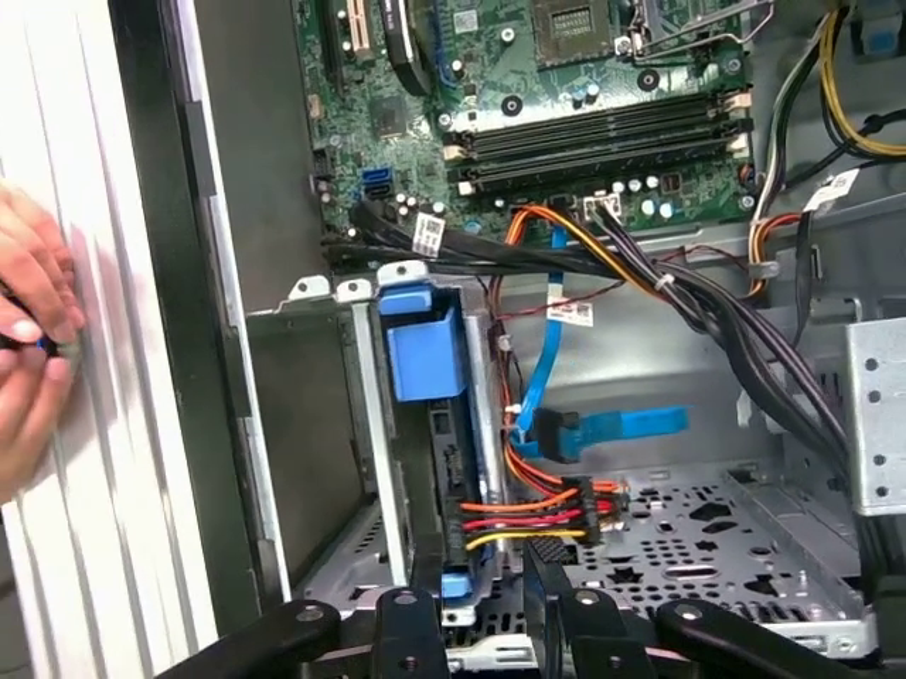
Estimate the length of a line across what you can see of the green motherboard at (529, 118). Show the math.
Actual span ≈ 24.2 cm
Edges: (309, 118), (748, 118)
Span in the image = 748 - 309 = 439 px
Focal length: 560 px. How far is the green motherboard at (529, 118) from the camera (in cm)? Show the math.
Depth = focal length * actual span / span in the image = 560 * 24.2 / 439 = 30.9 cm
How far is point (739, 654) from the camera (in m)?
0.10
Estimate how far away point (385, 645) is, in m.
0.10
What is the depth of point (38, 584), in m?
0.42
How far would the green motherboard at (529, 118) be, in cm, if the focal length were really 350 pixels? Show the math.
Depth = focal length * actual span / span in the image = 350 * 24.2 / 439 = 19.3 cm
